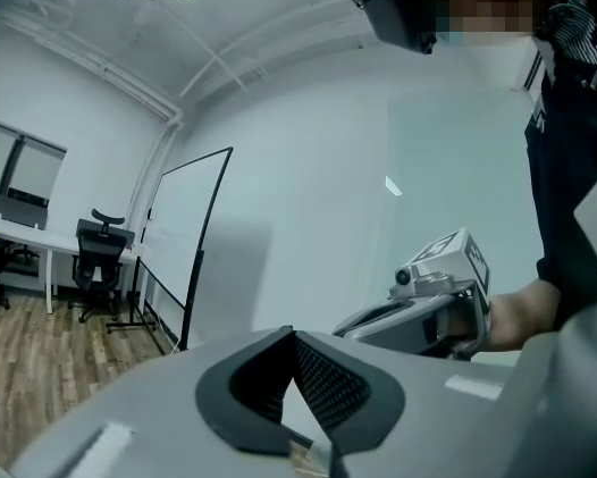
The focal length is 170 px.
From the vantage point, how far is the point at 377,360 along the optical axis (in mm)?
65

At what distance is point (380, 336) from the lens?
0.097 metres

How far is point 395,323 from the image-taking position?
98 mm

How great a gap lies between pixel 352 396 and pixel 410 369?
0.087ft

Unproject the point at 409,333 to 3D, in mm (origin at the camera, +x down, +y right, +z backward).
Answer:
(63, 75, -95)

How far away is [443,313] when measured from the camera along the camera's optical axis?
98mm

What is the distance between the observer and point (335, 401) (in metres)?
0.063

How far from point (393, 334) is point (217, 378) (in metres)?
0.105

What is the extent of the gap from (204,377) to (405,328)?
0.119 m

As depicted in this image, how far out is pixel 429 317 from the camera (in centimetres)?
9.7

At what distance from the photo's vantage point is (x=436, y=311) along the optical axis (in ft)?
0.322

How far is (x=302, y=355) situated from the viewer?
9.1 centimetres

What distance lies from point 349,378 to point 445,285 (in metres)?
0.130

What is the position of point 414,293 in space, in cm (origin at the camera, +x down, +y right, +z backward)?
(5.4, 11.8, -14.9)
